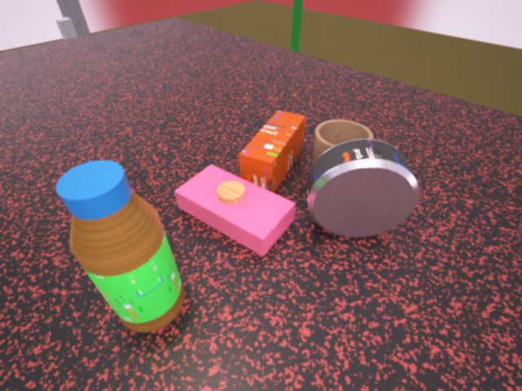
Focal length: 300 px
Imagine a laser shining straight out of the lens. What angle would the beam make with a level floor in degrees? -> 43
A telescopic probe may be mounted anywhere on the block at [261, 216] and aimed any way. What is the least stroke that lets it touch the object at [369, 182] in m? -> 0.013
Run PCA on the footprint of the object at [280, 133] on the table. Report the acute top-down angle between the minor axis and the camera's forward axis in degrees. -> 66
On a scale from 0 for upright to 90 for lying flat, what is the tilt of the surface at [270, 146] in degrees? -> 90
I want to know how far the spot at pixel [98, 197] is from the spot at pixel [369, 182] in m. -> 0.175
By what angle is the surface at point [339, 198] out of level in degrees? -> 90
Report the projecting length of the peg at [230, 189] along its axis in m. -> 0.007
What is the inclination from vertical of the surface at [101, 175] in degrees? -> 90
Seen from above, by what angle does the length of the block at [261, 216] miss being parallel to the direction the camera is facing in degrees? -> 55
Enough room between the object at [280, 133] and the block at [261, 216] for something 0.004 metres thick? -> Yes.
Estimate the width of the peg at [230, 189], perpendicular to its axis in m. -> 0.026
